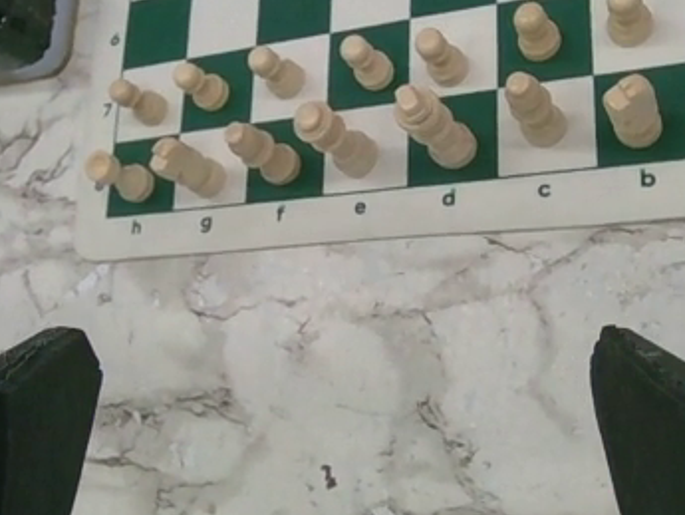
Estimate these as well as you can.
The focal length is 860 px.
**Which is closer to the camera if you compare point (267, 269) and point (513, 414)?
A) point (267, 269)
B) point (513, 414)**
B

**Which is closer to the camera if you compare point (527, 307) and point (163, 285)?
A) point (527, 307)
B) point (163, 285)**
A

**Which is closer to the camera if you compare point (80, 28) and point (417, 291)?
A) point (417, 291)
B) point (80, 28)**
A

**How far back from the lens is point (316, 430)?
A) 13.3 inches
B) 4.1 inches
C) 7.4 inches
D) 2.3 inches**
A

**Please give distance of point (316, 430) from point (513, 414).
A) 6.1 inches
B) 12.0 inches
C) 3.1 inches
D) 1.6 inches**
C

**Give an estimate of the distance between point (417, 291) and point (163, 285).
A) 8.6 inches
B) 4.7 inches**
B

**Please compute the straight-line distance between point (527, 307) and point (80, 28).
A) 10.7 inches
B) 5.1 inches**
A

